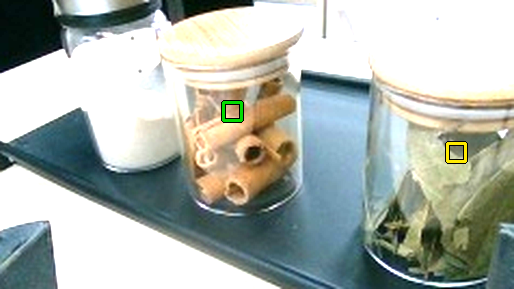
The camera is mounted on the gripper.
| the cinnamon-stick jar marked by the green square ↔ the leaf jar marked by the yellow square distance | 9.2 cm |
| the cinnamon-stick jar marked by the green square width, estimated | 5.6 cm |
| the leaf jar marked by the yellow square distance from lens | 15.3 cm |
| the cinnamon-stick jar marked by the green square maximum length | 9.7 cm |
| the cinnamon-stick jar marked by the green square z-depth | 20.4 cm |
